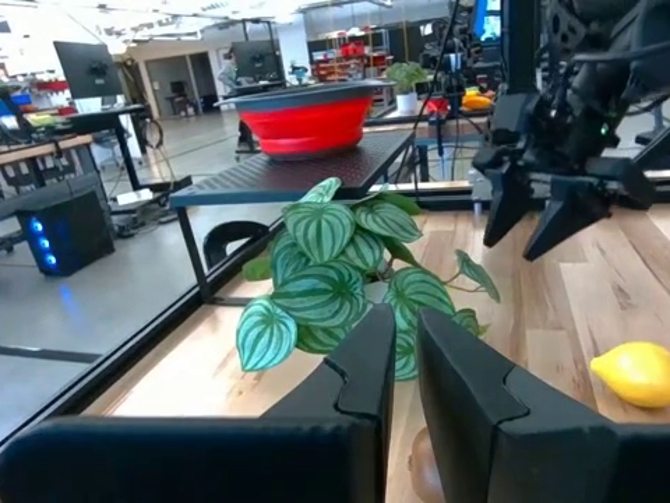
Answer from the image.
Camera distance of the spot at pixel x=317, y=102? Roughly is fine.
=> 540 mm.
need distance the spot at pixel x=613, y=362 to the spot at pixel x=64, y=190
Roughly is fine.
=> 4055 mm.
How distant is the spot at pixel x=164, y=81 from the spot at pixel x=518, y=323? Roughly is fine.
=> 5033 mm.
How far is the spot at pixel x=164, y=81 from me, looking through this camera? Roughly is fine.
=> 4719 mm.
Hey, which is nearer the camera, the spot at pixel x=613, y=362 or the spot at pixel x=581, y=358?
=> The spot at pixel x=613, y=362.
